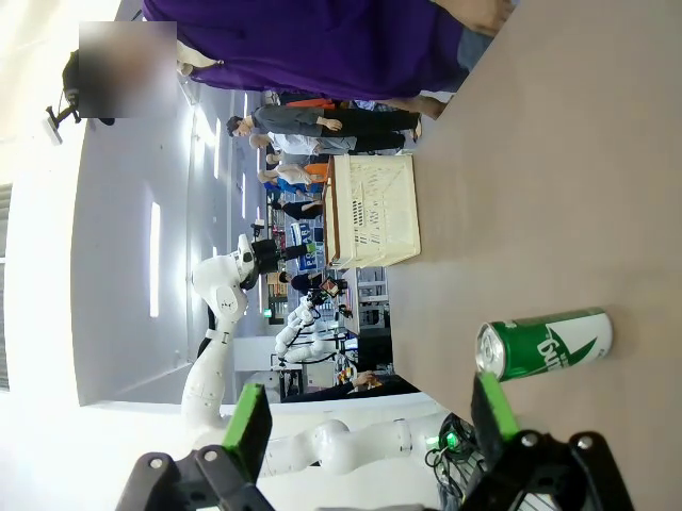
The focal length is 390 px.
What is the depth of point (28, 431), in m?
1.45
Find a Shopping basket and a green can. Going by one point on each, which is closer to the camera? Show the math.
Shopping basket: at (372, 213), depth ≈ 83.4 cm
Green can: at (545, 342), depth ≈ 27.8 cm
Comparison: 27.8 < 83.4
Answer: green can
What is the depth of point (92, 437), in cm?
145.8
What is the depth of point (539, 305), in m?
0.45
